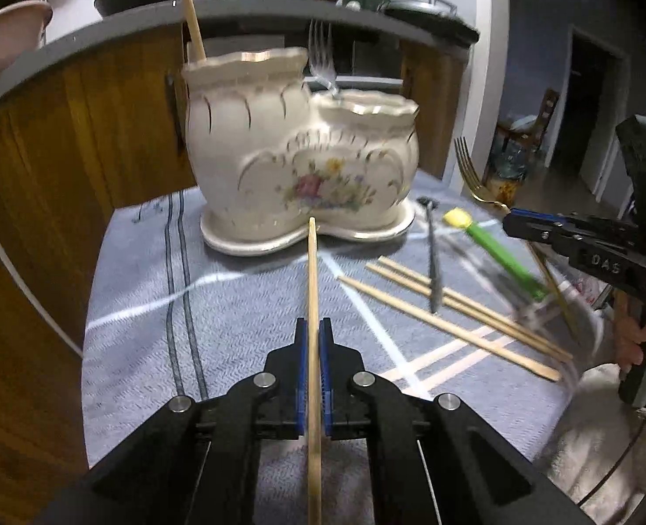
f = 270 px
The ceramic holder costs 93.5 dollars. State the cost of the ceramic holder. The ceramic holder costs 93.5 dollars.
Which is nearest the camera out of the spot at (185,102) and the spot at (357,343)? spot at (357,343)
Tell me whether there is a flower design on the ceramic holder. Yes, the ceramic holder has a flower design on its front.
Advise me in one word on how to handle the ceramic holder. Gently
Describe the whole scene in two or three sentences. A cream ceramic utensil holder with floral decoration stands on a grey-blue cloth with white and dark stripes. Several wooden chopsticks and other utensils are around it, and a black gripper in the foreground holds one chopstick upright. Brown wooden panels and a doorway are visible behind the table.
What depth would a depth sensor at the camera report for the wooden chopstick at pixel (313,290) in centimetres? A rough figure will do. 15
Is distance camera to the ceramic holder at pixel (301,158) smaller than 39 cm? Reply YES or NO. YES.
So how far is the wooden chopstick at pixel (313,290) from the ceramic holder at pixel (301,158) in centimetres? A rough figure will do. 8
